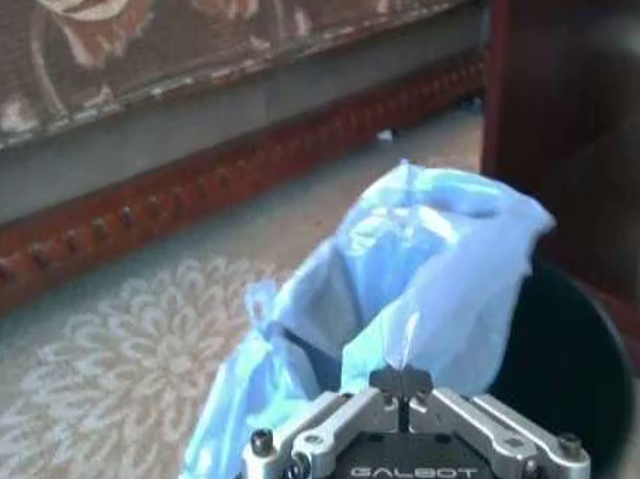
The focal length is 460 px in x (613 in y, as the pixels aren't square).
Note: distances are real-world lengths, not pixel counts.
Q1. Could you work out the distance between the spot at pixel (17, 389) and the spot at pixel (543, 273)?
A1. 0.695 m.

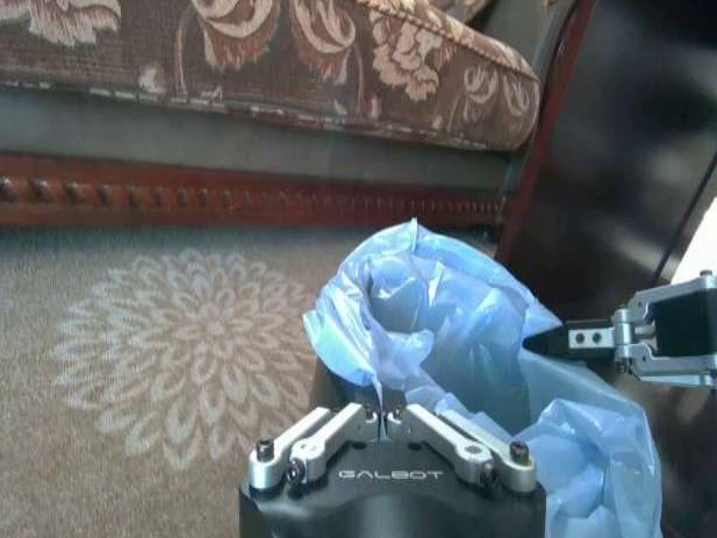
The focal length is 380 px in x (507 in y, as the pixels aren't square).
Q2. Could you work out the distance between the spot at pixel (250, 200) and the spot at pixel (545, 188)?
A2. 0.559 m.

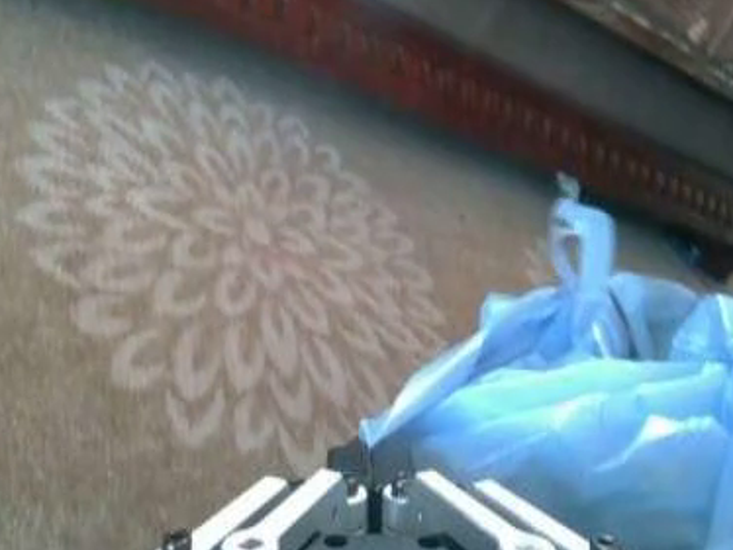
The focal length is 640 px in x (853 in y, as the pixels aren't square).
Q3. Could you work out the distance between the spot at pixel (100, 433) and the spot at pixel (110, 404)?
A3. 0.021 m.

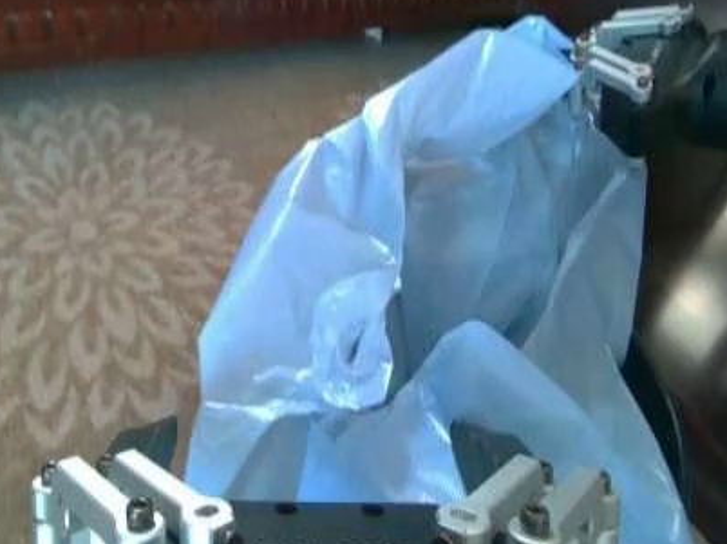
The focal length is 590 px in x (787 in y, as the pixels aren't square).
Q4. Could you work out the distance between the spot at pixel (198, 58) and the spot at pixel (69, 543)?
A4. 0.890 m.

